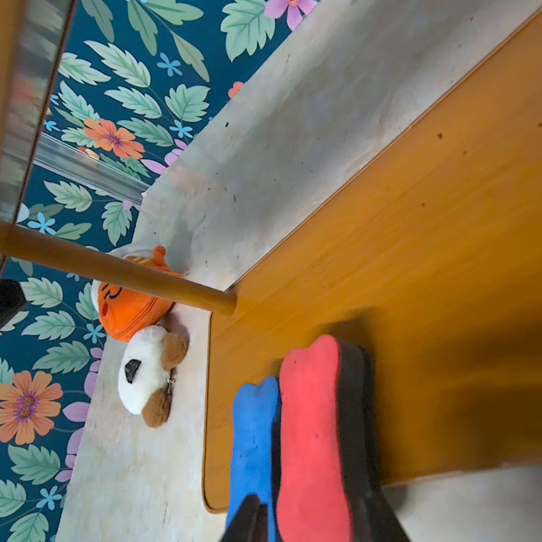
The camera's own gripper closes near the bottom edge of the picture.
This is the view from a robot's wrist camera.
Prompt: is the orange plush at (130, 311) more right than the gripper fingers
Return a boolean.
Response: false

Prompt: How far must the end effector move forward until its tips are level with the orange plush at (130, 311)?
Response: 24.1 cm along the approach axis.

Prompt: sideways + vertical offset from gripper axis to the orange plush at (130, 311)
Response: You'd move 16.6 cm left and 6.9 cm down.

